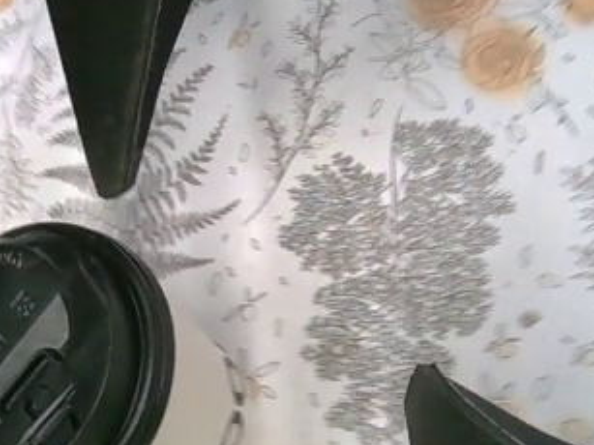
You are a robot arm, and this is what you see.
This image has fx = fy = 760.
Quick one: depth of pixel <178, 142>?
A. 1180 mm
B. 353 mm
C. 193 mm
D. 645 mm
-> B
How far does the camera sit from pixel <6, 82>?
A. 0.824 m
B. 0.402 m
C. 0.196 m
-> B
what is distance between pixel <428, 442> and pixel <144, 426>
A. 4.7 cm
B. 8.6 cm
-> B
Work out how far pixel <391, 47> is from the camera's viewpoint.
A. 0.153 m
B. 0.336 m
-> B
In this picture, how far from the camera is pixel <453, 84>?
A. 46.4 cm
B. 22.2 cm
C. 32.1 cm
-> C
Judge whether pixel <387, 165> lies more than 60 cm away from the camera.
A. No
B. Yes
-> A
